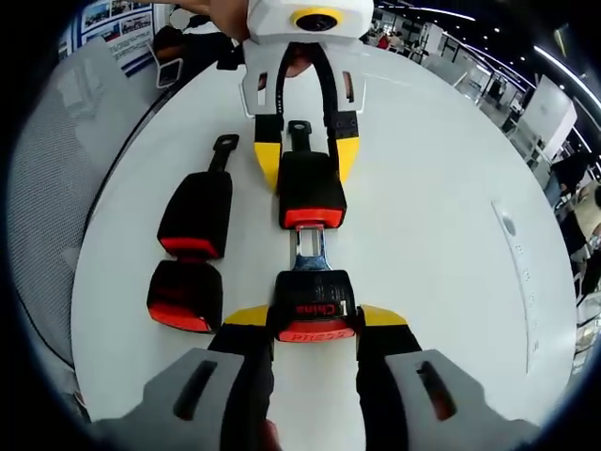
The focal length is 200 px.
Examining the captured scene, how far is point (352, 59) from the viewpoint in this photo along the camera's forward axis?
0.369 feet

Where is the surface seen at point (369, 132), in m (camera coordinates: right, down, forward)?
(0.090, -0.132, 0.258)

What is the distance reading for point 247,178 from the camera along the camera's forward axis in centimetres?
18.7

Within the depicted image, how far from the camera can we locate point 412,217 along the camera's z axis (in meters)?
0.184

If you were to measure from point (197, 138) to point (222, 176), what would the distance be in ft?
0.390

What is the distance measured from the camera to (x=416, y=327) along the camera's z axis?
0.415 ft

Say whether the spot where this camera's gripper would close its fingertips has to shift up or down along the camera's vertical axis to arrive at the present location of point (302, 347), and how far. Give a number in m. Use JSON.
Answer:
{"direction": "down", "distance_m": 0.021}

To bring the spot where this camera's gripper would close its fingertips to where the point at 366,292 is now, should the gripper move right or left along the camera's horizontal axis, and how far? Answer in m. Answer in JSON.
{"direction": "right", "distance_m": 0.041}

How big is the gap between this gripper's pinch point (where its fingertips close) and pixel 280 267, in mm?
43

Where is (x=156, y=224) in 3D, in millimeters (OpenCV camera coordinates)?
(-144, 0, 150)

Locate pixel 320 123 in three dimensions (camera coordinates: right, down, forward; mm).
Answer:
(19, -140, 253)

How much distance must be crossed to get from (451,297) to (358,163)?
175 millimetres

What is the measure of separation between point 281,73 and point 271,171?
0.080 meters

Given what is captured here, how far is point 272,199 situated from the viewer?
0.177 m

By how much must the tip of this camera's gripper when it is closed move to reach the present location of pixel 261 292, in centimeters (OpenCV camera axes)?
(-3.7, -1.3, 0.8)

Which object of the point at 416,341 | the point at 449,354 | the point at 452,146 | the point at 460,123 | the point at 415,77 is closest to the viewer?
the point at 416,341

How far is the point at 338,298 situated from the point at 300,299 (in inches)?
0.90

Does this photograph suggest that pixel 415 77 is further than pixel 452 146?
Yes

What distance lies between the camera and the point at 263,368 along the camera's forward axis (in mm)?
62

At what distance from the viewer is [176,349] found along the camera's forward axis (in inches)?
3.91

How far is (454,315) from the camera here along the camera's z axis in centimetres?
13.2

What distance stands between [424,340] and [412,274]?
0.060 meters

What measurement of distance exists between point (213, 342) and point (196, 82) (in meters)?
0.541

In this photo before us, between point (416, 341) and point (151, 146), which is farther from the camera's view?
point (151, 146)

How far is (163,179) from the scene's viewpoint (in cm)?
17.8

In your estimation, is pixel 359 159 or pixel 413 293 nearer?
pixel 413 293

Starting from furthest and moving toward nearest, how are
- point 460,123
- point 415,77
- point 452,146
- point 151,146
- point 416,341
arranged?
1. point 415,77
2. point 460,123
3. point 452,146
4. point 151,146
5. point 416,341
